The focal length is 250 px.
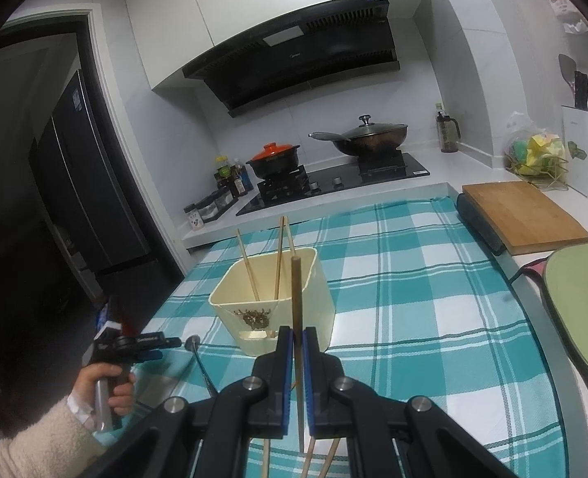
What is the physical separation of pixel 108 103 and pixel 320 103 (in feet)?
3.198

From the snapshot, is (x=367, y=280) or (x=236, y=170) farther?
(x=236, y=170)

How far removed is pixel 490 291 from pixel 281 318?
350 mm

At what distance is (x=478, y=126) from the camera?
672mm

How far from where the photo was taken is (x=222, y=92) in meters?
1.047

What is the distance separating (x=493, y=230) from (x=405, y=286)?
8.17 inches

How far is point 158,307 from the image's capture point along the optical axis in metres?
1.222

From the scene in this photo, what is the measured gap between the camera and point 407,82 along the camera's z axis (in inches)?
38.08

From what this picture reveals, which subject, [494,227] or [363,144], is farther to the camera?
[363,144]

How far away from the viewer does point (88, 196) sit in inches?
38.29

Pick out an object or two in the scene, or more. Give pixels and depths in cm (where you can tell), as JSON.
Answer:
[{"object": "green mat", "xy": [587, 311]}, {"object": "wooden cutting board", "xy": [522, 212]}, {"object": "orange-lidded pot", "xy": [275, 157], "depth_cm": 99.6}, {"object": "spoon", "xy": [195, 344], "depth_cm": 45.9}, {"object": "cream utensil holder", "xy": [275, 298]}, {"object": "dark wooden chopstick", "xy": [297, 294]}]

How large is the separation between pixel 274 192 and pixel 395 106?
0.742m

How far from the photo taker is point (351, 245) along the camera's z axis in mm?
605

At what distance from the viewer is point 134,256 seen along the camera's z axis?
3.516 feet

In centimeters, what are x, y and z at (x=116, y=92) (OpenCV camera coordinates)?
(-70.7, -62.1, 70.0)

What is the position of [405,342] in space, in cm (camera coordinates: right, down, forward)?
(16.1, 14.5, 31.5)

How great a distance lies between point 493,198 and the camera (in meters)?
0.428

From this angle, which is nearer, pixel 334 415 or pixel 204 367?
pixel 334 415
